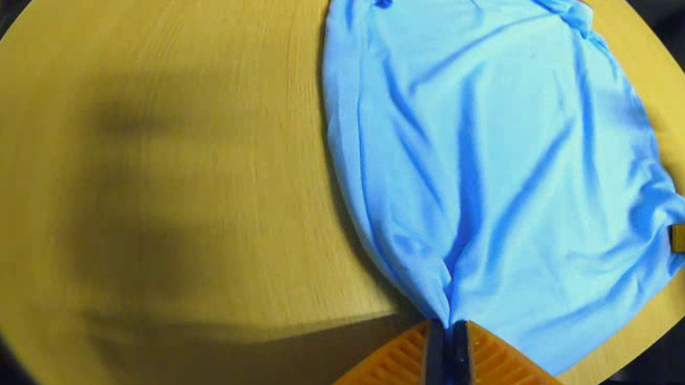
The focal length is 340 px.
Which lies at the greater depth: the spot at pixel [233, 370] or the shirt near [497, 138]?
The shirt near [497, 138]
Would you say the spot at pixel [258, 15] is behind the worktop near [181, 138], depth-wise, from the camera's view?
Yes
What's the distance from my viewpoint to the spot at pixel [444, 198]?
7.0 in
Which of the spot at pixel [336, 47] or the spot at pixel [281, 307] is the shorter distance from the camera?
The spot at pixel [281, 307]
How far off is the spot at pixel [238, 382] from whoever took this picture?
5.0 in
Please report the distance between the lens and the spot at pixel [190, 167].
6.8 in
